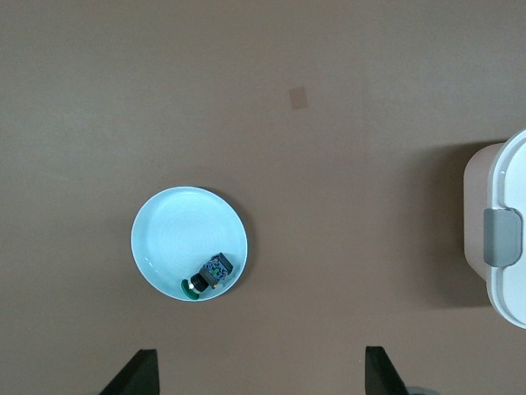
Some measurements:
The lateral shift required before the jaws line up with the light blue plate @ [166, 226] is 18 centimeters left.
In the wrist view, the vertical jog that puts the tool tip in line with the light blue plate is 2 centimeters up.
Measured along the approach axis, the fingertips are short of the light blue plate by 40 centimeters.
